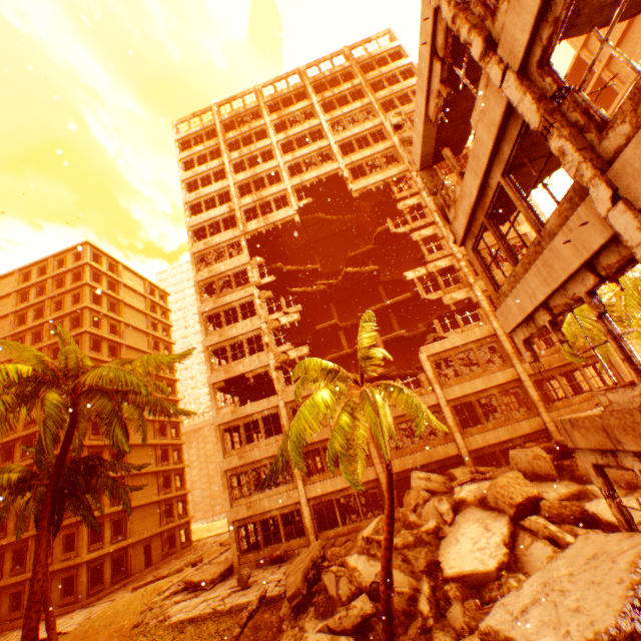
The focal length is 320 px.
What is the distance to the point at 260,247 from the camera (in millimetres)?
30594

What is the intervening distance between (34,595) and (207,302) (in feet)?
63.9

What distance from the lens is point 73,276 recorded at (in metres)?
38.1

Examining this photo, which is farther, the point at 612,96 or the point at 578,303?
the point at 612,96

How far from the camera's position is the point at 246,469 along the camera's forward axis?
69.4ft

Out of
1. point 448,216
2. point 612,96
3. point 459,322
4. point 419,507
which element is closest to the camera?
point 448,216

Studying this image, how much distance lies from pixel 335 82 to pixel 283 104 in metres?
6.03

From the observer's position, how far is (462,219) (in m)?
9.03

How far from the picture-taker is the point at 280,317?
24.4 metres

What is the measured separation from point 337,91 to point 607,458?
35.7 meters

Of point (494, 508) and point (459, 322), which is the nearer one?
point (494, 508)

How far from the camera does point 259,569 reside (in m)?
18.4

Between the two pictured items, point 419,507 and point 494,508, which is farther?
point 419,507

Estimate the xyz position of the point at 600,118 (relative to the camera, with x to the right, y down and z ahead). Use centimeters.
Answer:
(375, -270, 429)

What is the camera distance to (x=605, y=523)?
33.2ft

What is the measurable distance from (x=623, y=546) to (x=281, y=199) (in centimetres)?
3008

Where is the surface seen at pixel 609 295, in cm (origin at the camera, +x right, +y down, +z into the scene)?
(1402, -119, 1555)

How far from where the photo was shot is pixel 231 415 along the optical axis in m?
22.5

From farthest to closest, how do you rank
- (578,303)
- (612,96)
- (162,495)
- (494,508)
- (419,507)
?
1. (162,495)
2. (612,96)
3. (419,507)
4. (494,508)
5. (578,303)

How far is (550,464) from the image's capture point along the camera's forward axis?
13.8 meters

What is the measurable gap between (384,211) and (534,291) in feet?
85.2

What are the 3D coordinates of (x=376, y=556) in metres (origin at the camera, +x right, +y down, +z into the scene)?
(2.15, 9.11, 12.38)

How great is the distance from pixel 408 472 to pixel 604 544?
1427 centimetres
